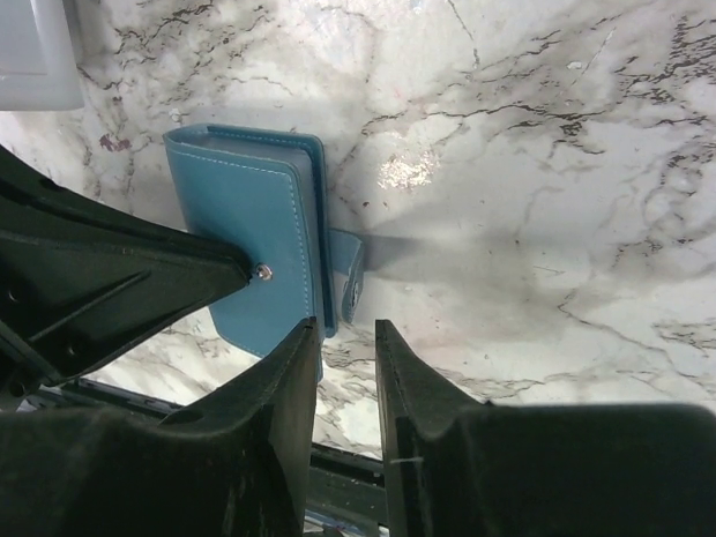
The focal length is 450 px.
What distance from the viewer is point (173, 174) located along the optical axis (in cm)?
18.8

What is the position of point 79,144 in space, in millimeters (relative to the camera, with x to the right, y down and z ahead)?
(-158, -70, 257)

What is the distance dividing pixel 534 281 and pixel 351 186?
0.263 feet

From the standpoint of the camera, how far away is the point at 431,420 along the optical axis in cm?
7.0

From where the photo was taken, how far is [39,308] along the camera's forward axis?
0.565 ft

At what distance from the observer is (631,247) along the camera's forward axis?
0.146 metres

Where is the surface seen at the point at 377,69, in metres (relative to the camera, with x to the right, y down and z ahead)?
(0.007, -0.069, 0.156)

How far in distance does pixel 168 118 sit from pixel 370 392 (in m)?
0.172

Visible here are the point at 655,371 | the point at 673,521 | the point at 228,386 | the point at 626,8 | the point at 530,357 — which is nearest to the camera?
the point at 673,521

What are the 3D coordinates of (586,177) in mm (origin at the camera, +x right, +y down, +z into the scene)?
(72, -29, 142)

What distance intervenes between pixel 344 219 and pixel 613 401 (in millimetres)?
136

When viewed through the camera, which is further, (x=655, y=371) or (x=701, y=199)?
(x=655, y=371)

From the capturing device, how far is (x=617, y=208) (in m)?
0.142

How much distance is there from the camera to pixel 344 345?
23.7cm

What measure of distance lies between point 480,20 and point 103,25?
170mm

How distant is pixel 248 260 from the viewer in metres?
0.191

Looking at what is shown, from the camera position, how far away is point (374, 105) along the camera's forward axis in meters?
0.163

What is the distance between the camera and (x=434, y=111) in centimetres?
15.4

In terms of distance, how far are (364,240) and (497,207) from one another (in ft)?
0.195

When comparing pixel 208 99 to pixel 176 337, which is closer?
pixel 208 99

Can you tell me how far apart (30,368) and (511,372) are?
19.3 cm

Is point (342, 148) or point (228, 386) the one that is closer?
point (228, 386)

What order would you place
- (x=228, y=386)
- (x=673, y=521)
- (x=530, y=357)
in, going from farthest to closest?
(x=530, y=357), (x=228, y=386), (x=673, y=521)
